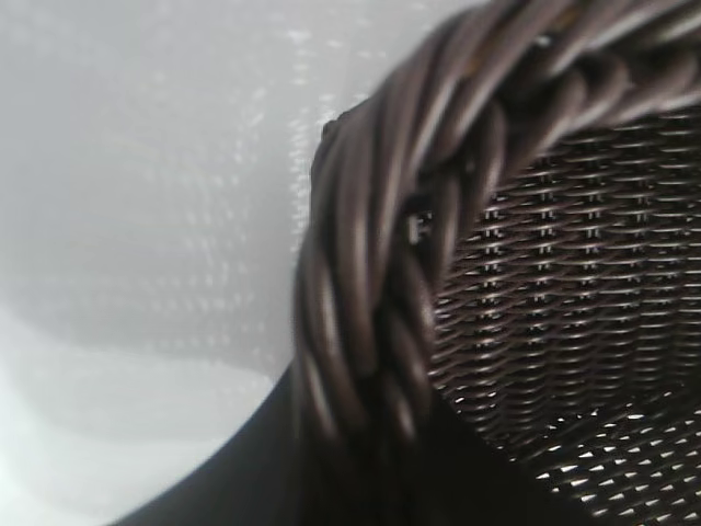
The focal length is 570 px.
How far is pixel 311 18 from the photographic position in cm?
18.0

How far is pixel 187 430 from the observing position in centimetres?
21.1

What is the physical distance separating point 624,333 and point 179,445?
0.576 ft

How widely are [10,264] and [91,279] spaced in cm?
2.3

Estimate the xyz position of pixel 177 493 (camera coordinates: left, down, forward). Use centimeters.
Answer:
(2.1, 2.8, 6.6)

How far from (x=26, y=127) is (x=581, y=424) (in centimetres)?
21.9

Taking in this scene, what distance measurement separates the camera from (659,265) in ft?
0.733

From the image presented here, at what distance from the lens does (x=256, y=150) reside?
0.613 ft

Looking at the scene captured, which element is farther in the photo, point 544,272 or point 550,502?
point 544,272

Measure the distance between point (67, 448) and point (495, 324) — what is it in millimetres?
158

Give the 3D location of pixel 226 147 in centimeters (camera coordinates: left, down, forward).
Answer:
(4.2, -3.3, 18.4)

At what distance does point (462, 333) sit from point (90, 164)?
136 millimetres

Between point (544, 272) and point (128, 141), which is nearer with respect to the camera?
point (128, 141)

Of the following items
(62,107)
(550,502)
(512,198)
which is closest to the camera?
(550,502)

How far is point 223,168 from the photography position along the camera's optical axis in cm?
18.5

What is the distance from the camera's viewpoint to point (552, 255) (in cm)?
20.8

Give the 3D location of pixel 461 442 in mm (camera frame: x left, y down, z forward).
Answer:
(-15, 28, 81)

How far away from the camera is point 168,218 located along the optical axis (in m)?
0.185

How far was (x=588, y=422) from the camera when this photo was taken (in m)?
0.225

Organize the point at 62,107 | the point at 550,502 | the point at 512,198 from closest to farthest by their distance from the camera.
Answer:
the point at 550,502 → the point at 62,107 → the point at 512,198

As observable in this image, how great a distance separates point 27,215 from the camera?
0.172 metres

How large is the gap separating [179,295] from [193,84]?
70 mm

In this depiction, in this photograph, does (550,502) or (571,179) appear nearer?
(550,502)
